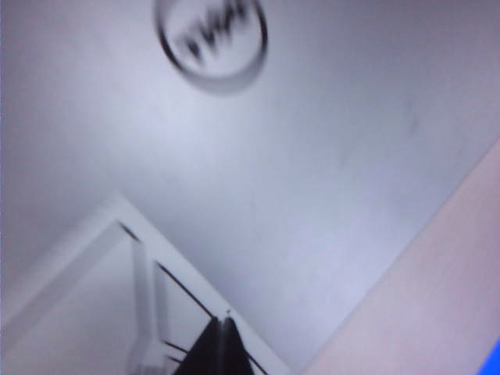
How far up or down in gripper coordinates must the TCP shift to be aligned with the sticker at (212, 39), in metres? up: 0.065
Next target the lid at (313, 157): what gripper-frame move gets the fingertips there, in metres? right: 0.030, up: 0.024 and forward: 0.059
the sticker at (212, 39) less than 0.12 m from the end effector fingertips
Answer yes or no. yes
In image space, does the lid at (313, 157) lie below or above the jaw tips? above
